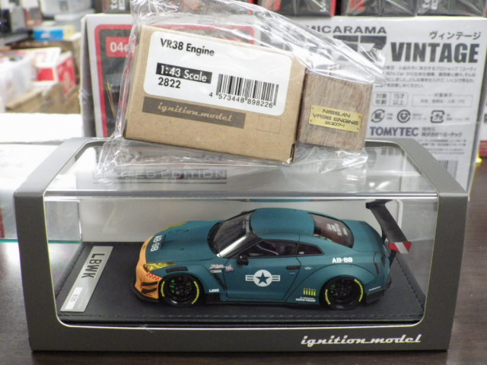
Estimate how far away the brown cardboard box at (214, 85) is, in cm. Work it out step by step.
Endpoints: (130, 83), (300, 108)
Actual size: about 7.3 cm
Apparent size = sqrt((300 - 130)^2 + (108 - 83)^2) = 172 px
Focal length: about 580 px
Depth = focal length * actual size / apparent size = 580 * 7.3 / 172 = 24.6 cm
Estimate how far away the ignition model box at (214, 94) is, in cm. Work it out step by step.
Endpoints: (130, 83), (300, 108)
Actual size: about 7.3 cm
Apparent size = sqrt((300 - 130)^2 + (108 - 83)^2) = 172 px
Depth = focal length * actual size / apparent size = 580 * 7.3 / 172 = 24.6 cm
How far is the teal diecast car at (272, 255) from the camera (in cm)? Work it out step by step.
Endpoints: (135, 268), (409, 251)
Actual size: about 11.6 cm
Apparent size = sqrt((409 - 135)^2 + (268 - 251)^2) = 275 px
Depth = focal length * actual size / apparent size = 580 * 11.6 / 275 = 24.5 cm
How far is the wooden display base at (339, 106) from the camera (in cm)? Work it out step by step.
Endpoints: (339, 79), (330, 147)
Actual size: about 3.0 cm
Apparent size = sqrt((339 - 330)^2 + (147 - 79)^2) = 69 px
Depth = focal length * actual size / apparent size = 580 * 3.0 / 69 = 25.2 cm
